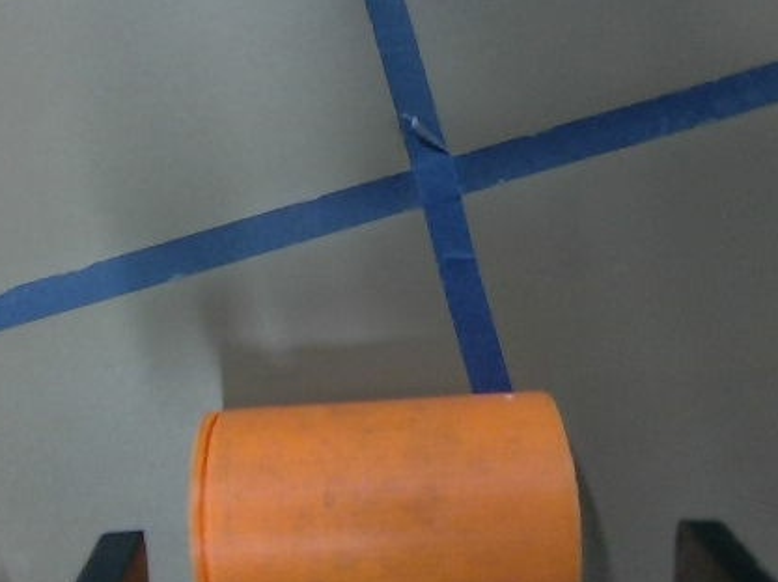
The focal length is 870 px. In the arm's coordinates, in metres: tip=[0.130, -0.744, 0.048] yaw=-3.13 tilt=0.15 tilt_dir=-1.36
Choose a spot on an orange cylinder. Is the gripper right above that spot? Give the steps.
Orange cylinder: pixel (387, 504)
Where the gripper would land: (400, 515)
Error right in the picture ≈ -0.002 m
Error up in the picture ≈ 0.002 m
Picture right, in the arm's axes = (cos(yaw), sin(yaw)) = (cos(-3.13), sin(-3.13)) = (-1.000, -0.012)
Picture up, in the arm's axes = (-sin(yaw), cos(yaw)) = (0.012, -1.000)
Move = error right × picture right + error up × picture up = -0.002 × (-1.000, -0.012) + 0.002 × (0.012, -1.000) = (0.002, -0.002) m
Goal = tip + move = (0.130, -0.744) + (0.002, -0.002) = (0.132, -0.746) m
Length of the move = √(0.002² + (-0.002)²) = 0.003 m
Lined up (within 0.02 m)? 0.003 < 0.02, so yes
